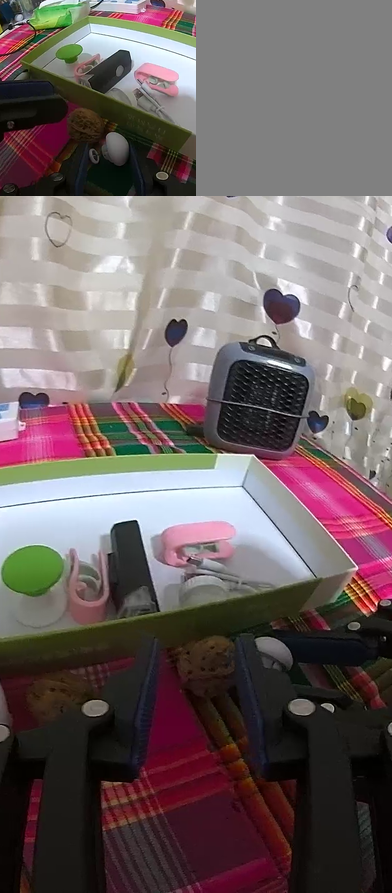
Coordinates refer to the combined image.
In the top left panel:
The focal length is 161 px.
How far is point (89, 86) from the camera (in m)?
0.149
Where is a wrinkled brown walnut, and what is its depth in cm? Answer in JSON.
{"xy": [85, 128], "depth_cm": 12.3}
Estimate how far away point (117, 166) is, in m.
0.122
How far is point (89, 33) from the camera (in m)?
0.271
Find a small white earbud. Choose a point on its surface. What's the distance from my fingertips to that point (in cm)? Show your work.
Where the fingertips would meet: pixel (108, 149), depth ≈ 12.9 cm
Small white earbud: pixel (117, 148), depth ≈ 10.8 cm
Ahead = object depth - fingertip depth = 10.8 - 12.9 = -2.1 cm
Right of the fingertips ≈ 0.6 cm
Down from the fingertips ≈ -0.7 cm
Straight-line distance = √(ahead² + right² + down²) = √((-2.1)² + 0.6² + (-0.7)²) = 2.3 cm
